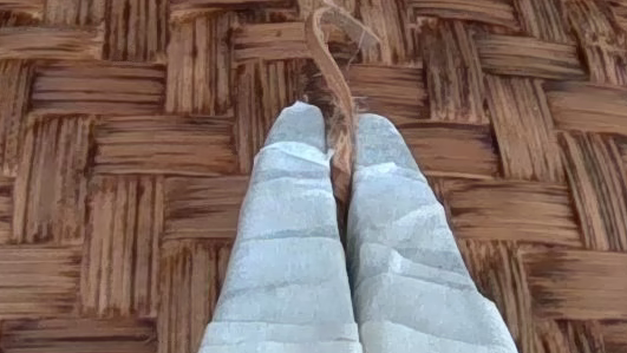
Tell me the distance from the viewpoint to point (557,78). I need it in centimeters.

16.8 centimeters

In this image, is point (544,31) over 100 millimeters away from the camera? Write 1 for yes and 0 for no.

1

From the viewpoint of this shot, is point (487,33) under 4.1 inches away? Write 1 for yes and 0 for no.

0

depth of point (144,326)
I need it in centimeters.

12.9 centimeters

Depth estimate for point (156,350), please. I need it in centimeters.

12.7 centimeters

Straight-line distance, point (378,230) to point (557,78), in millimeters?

80 millimeters

